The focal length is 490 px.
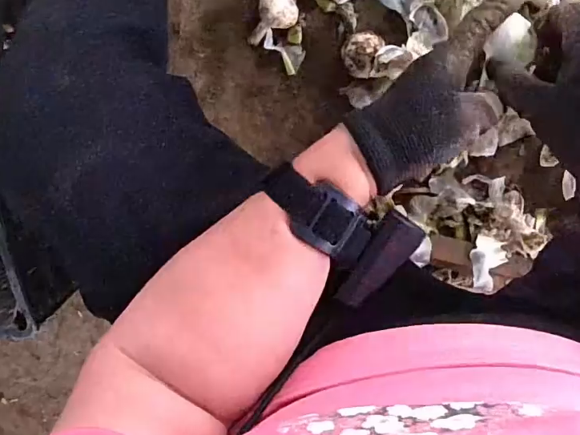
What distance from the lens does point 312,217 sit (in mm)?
289

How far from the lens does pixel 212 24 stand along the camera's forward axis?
1.803 ft

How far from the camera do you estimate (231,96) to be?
57.3cm

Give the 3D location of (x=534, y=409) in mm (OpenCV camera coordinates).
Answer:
(108, 96, 202)

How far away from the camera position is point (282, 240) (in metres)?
0.289

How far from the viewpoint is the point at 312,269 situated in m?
0.300

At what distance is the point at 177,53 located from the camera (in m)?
0.573

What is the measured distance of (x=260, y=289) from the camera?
291 millimetres

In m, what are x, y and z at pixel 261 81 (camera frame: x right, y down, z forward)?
(-0.038, -0.154, 0.562)

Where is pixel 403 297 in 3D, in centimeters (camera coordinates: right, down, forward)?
(7.8, 5.7, 34.2)

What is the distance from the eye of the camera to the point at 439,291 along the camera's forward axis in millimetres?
357

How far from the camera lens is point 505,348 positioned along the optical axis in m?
0.271
